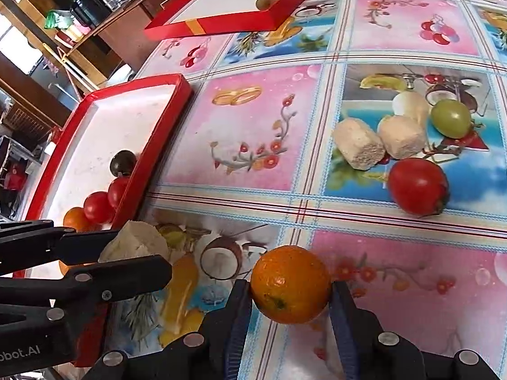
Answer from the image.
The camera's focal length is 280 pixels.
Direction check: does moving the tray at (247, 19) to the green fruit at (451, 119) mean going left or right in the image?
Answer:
right
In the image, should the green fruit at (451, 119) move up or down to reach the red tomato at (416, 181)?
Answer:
down
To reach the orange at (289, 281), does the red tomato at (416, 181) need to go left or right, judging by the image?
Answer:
left
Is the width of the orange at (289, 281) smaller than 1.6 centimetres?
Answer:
No.
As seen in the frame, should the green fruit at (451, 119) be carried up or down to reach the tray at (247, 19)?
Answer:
up
